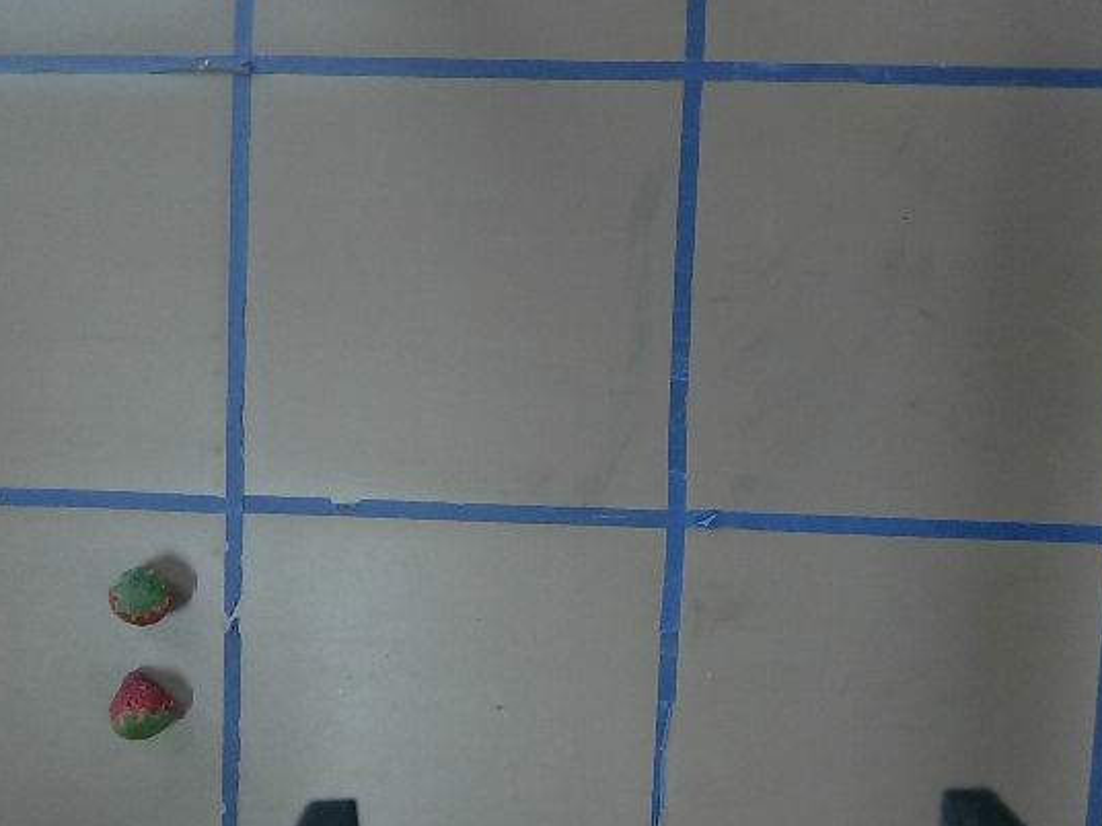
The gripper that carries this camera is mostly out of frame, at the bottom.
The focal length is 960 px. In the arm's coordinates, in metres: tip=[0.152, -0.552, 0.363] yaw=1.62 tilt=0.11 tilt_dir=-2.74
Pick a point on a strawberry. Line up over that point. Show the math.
Strawberry: pixel (142, 707)
Going straight down, the gripper lands at: (627, 574)
Offset right in the picture ~ -0.264 m
Offset up in the picture ~ -0.065 m
Picture right, in the arm's axes = (cos(yaw), sin(yaw)) = (cos(1.62), sin(1.62)) = (-0.049, 0.999)
Picture up, in the arm's axes = (-sin(yaw), cos(yaw)) = (-0.999, -0.049)
Move = offset right * picture right + offset up * picture up = -0.264 * (-0.049, 0.999) + (-0.065) * (-0.999, -0.049) = (0.078, -0.261) m
New position = tip + move = (0.152, -0.552) + (0.078, -0.261) = (0.230, -0.813) m
Distance to move = sqrt(0.078**2 + (-0.261)**2) = 0.272 m
Lined up before moving (within 0.02 m)? 0.272 >= 0.02, so no
